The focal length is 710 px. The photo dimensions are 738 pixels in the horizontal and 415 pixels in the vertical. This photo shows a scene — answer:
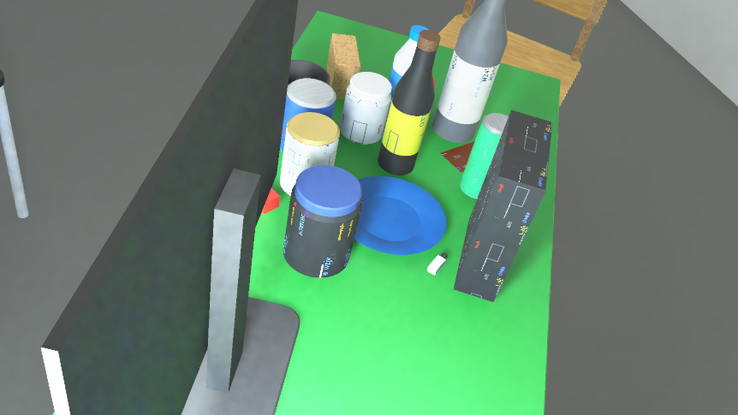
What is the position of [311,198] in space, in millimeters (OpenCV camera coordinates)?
(-69, -10, 849)

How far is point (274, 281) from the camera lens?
2.984 feet

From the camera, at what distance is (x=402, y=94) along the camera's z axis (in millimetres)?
1022

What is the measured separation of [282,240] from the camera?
96.6cm

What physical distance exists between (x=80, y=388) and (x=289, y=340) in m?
0.473

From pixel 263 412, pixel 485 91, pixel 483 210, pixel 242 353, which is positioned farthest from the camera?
pixel 485 91

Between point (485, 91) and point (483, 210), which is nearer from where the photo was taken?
point (483, 210)

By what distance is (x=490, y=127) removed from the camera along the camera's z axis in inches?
40.09

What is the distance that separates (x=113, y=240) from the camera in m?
0.380

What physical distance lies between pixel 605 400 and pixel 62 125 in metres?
1.831

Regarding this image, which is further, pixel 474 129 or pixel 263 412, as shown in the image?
pixel 474 129

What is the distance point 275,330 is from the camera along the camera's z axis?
2.763ft

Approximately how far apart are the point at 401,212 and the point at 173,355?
0.524m

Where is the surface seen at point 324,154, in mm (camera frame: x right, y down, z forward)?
(-62, -73, 974)

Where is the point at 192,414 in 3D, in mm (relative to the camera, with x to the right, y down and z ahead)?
(-186, 218, 745)

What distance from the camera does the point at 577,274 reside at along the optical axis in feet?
7.242

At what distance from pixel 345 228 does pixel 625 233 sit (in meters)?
1.772

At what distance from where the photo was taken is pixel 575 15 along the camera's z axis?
85.74 inches

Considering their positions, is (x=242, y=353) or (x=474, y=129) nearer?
(x=242, y=353)

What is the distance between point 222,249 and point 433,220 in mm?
469

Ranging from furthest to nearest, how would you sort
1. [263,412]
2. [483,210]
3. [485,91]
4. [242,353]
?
[485,91] → [483,210] → [242,353] → [263,412]

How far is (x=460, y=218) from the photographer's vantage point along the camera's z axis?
1064 mm

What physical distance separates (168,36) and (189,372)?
2.343 metres
